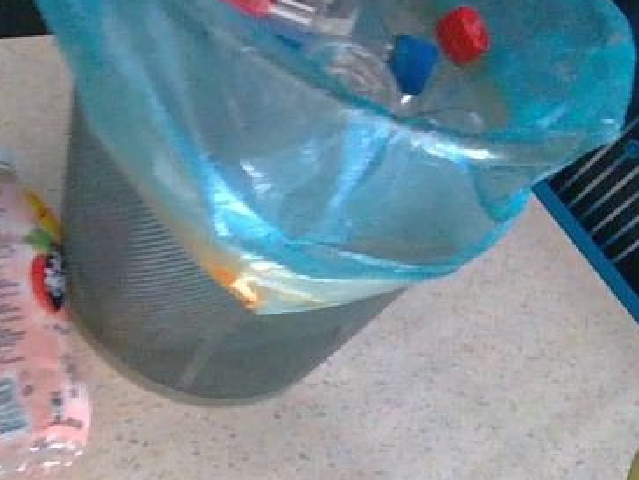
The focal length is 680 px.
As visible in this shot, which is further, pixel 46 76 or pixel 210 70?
pixel 46 76

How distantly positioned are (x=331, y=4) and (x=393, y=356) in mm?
273

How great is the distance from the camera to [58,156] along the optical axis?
50.9 centimetres

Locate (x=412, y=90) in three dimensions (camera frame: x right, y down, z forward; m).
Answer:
(0.049, -0.080, 0.365)

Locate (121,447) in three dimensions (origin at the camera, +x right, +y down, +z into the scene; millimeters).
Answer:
(-119, 125, 406)

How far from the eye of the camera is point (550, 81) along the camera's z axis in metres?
0.337

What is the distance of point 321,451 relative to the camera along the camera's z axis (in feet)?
1.504

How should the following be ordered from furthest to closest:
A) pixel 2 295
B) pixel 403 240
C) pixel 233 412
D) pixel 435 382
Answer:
pixel 435 382 > pixel 233 412 > pixel 2 295 > pixel 403 240

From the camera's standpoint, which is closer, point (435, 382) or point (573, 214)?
point (435, 382)

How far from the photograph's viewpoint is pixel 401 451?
48.4 cm

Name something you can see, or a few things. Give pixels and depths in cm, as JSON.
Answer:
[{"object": "bin", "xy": [230, 284], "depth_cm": 24.5}, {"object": "pink-labelled bottle", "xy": [11, 337], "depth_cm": 35.9}]

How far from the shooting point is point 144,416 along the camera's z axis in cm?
42.3

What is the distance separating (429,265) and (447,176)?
0.162ft

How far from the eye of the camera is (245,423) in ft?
1.471

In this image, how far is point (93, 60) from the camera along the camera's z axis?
225 mm

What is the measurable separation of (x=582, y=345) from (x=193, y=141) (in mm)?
501

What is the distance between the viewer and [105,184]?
33.3 cm

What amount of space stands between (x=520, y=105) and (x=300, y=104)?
0.158 m
